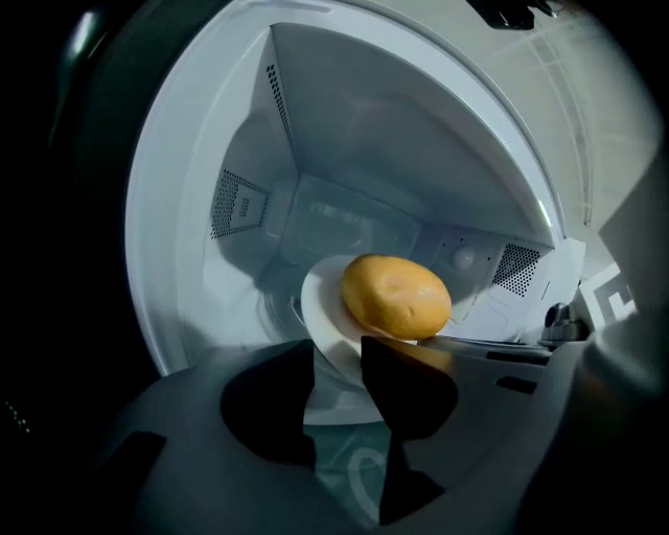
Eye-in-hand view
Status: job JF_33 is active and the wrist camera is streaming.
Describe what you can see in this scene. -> A gripper with dark fingers is reaching toward the inside of a white microwave. Between the fingers and the back wall there is a white dish with a yellow, rounded food item on it. The edges of the picture are mostly dark.
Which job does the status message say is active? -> JF_33
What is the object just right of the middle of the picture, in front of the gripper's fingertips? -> It is a yellow, rounded item that looks like a potato or a mango.
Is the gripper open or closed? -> The gripper is partly open, with a gap between its two fingers.
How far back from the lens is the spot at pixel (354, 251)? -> 0.292m
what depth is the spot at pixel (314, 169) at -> 0.221m
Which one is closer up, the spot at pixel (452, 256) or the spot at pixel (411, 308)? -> the spot at pixel (411, 308)
